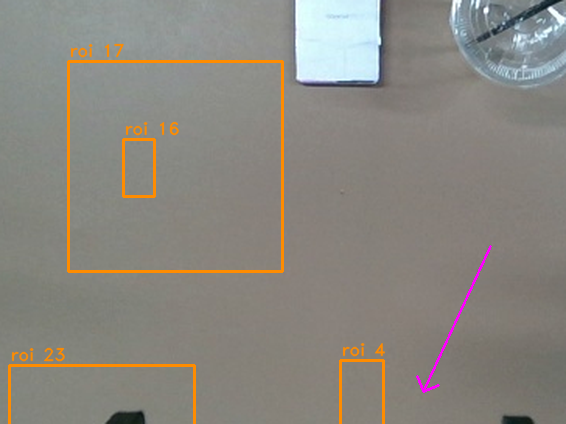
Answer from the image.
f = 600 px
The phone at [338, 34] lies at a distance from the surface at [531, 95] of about seven inches.
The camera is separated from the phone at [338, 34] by twenty-one inches.
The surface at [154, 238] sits twenty-four inches from the camera.
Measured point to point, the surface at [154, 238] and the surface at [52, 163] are five inches apart.
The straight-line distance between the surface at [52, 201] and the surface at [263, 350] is ten inches.
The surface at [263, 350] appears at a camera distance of twenty-four inches.
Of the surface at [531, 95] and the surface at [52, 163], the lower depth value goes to the surface at [531, 95].
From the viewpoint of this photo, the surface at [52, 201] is twenty-five inches away.
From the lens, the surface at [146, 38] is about twenty-three inches away.
